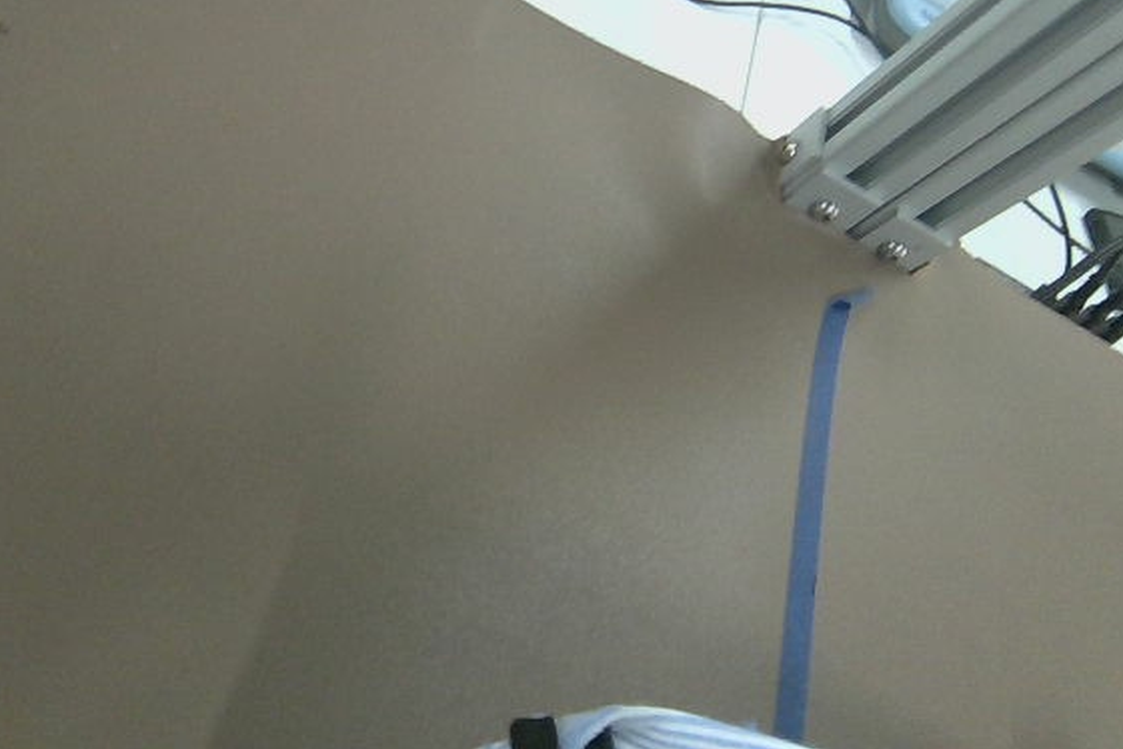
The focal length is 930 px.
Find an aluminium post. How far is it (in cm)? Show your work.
Location: (973, 109)
Endpoints: (946, 12), (1076, 172)
Apparent size = sqrt((1076 - 946)^2 + (172 - 12)^2) = 206 px
Real size ≈ 6.7 cm
Distance = focal length * real size / apparent size = 930 * 6.7 / 206 = 30.2 cm
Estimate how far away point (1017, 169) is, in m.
0.307
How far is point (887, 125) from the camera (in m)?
0.309
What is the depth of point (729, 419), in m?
0.296
